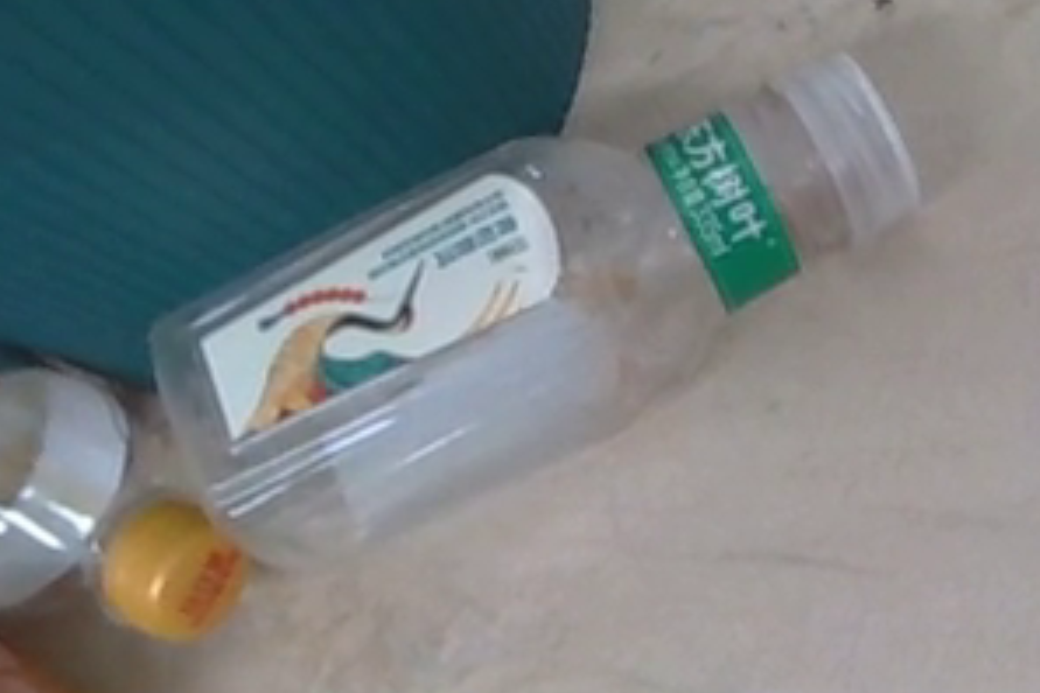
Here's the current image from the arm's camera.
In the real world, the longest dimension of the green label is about 3.8 centimeters.
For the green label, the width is 1.9 centimeters.
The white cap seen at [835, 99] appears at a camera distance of 29.2 centimeters.
